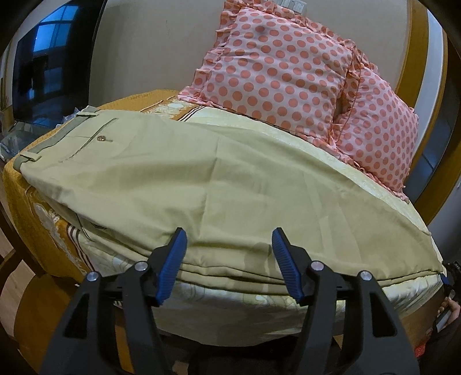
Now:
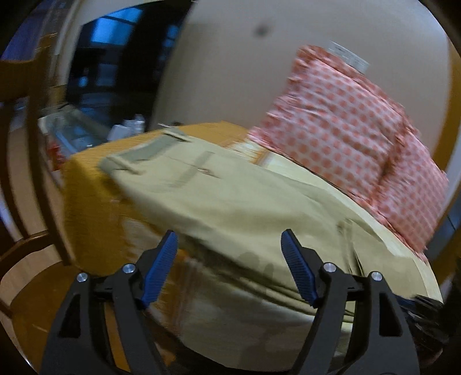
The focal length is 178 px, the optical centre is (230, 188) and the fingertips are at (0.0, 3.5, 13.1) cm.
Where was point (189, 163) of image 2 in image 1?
[90, 135]
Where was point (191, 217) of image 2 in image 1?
[71, 188]
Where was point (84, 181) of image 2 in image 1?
[12, 185]
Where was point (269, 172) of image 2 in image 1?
[188, 124]
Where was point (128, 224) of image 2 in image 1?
[37, 210]
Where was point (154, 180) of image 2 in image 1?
[49, 161]
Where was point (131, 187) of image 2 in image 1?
[29, 174]
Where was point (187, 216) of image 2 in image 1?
[68, 188]
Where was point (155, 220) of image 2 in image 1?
[44, 197]
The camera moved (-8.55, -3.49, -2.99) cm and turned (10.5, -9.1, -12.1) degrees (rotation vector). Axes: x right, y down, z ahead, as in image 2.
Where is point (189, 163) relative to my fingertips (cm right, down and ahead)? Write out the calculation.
Same point in image 1: (90, 135)
Lens distortion: too large to triangulate
Estimated depth ≈ 24.1 cm
Right of the camera ≈ -5.7 cm
Down from the camera ≈ -3.5 cm
From the fingertips = (right, down, depth) − fingertips = (-5.7, -3.5, 24.1) − (0.0, 3.5, 13.1) = (-5.7, -7.0, 11.0) cm
Between the fingers? no
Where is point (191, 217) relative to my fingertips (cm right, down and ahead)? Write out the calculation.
Same point in image 1: (71, 188)
Lens distortion: too large to triangulate
Estimated depth ≈ 14.4 cm
Right of the camera = (x − centre x) × depth / focal length = (191 − 230) × 14.4 / 178 = -3.2 cm
Down from the camera = (y − centre y) × depth / focal length = (217 − 188) × 14.4 / 178 = 2.3 cm
From the fingertips = (right, down, depth) − fingertips = (-3.2, 2.3, 14.4) − (0.0, 3.5, 13.1) = (-3.2, -1.2, 1.3) cm
Between the fingers? no
